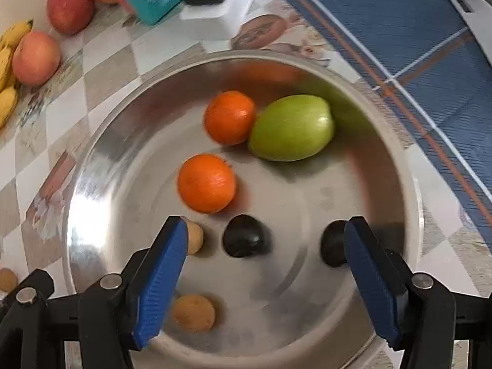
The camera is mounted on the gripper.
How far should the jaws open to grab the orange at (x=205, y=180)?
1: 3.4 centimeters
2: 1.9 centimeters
1: 3.4 centimeters
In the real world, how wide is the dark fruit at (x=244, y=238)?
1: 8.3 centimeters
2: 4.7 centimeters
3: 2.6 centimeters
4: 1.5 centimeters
3: 2.6 centimeters
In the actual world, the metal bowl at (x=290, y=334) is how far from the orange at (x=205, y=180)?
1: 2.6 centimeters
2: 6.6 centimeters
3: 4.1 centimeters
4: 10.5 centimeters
4: 10.5 centimeters
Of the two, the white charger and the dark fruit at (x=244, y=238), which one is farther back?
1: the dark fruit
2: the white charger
2: the white charger
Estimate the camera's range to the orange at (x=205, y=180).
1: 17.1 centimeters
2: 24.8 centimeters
1: 17.1 centimeters
